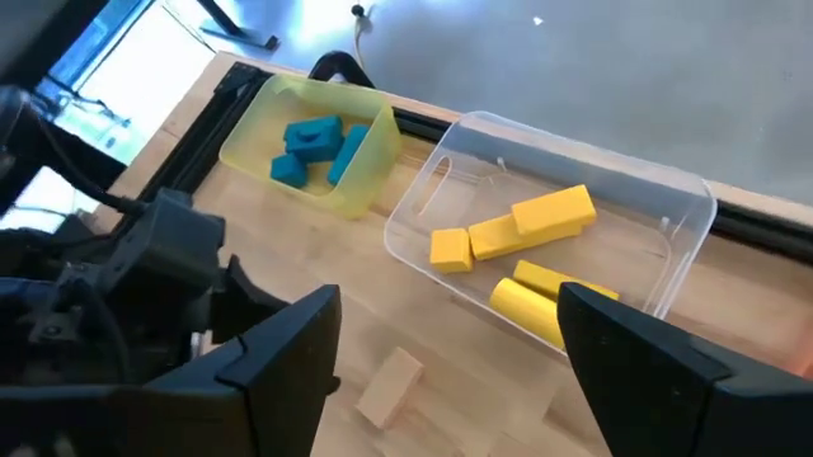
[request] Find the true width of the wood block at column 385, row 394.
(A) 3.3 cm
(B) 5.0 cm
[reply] (A) 3.3 cm
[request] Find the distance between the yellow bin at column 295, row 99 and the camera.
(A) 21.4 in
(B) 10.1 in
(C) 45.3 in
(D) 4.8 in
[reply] (A) 21.4 in
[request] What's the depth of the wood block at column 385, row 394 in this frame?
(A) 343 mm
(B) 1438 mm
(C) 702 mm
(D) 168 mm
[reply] (A) 343 mm
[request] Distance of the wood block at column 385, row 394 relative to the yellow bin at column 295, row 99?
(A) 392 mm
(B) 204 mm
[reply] (A) 392 mm
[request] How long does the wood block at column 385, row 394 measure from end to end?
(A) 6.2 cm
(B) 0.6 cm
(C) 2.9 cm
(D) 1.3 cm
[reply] (A) 6.2 cm
